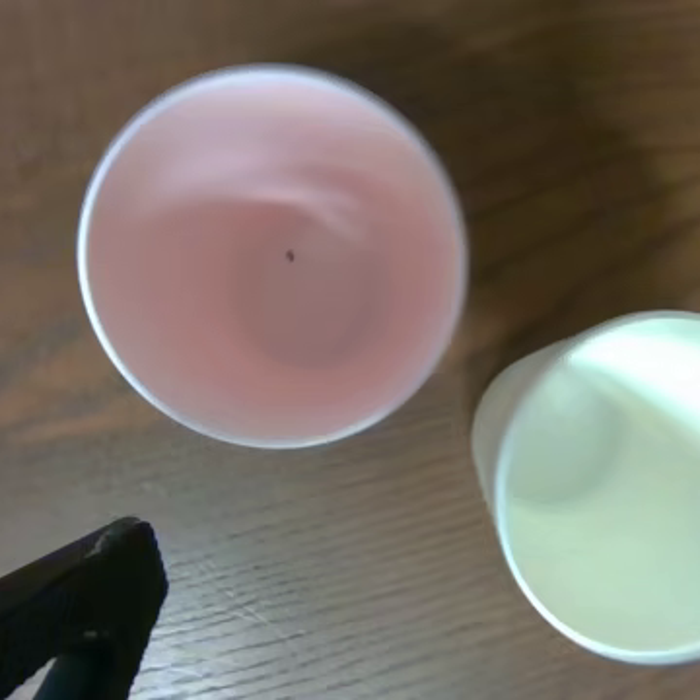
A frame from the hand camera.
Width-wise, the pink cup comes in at 3.0in.
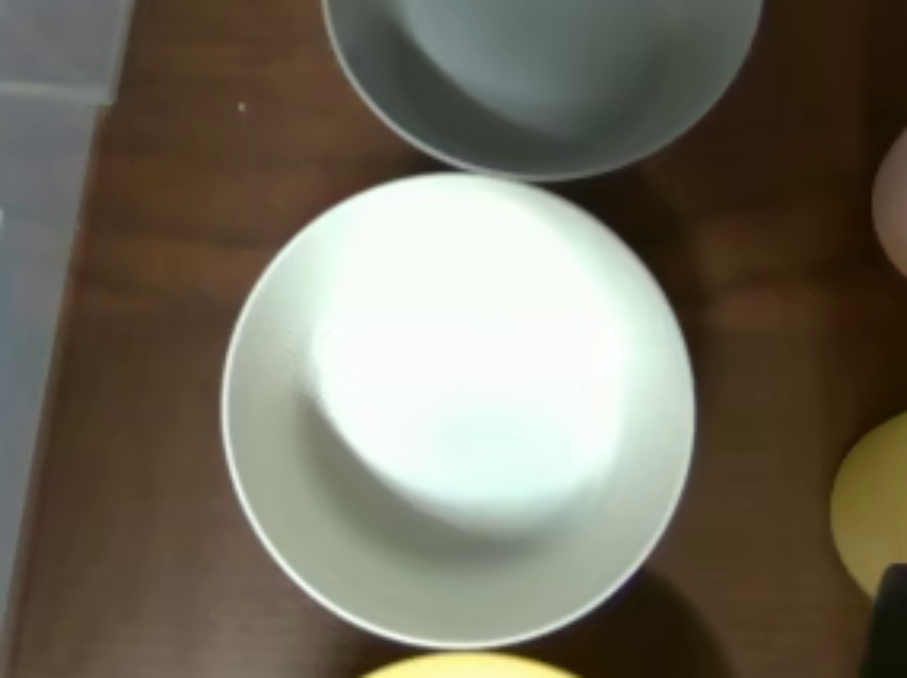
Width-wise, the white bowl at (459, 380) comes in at 4.7in.
